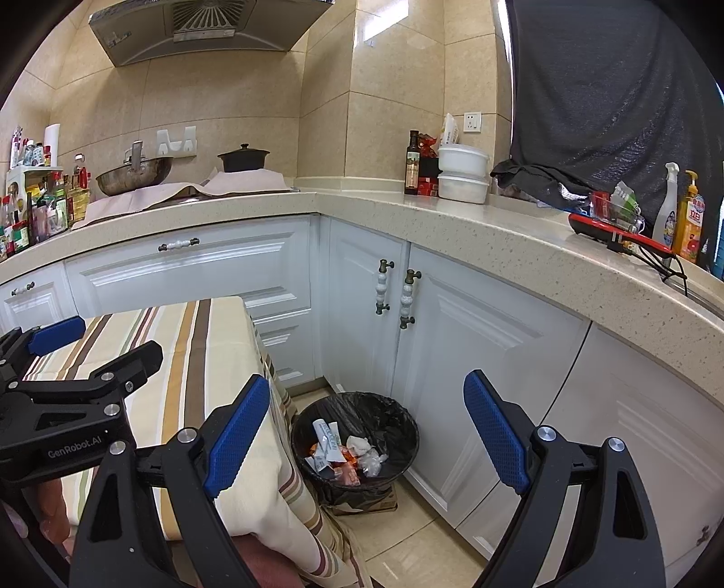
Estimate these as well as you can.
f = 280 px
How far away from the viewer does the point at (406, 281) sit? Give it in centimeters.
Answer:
about 48.8 cm
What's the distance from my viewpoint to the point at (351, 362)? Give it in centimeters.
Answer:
about 81.7 cm
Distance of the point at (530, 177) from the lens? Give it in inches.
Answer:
about 27.3 in
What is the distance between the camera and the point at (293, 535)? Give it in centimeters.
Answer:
about 19.5 cm
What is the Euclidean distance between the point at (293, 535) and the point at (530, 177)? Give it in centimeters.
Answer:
about 99.2 cm
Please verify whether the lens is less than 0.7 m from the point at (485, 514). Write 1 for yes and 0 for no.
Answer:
1
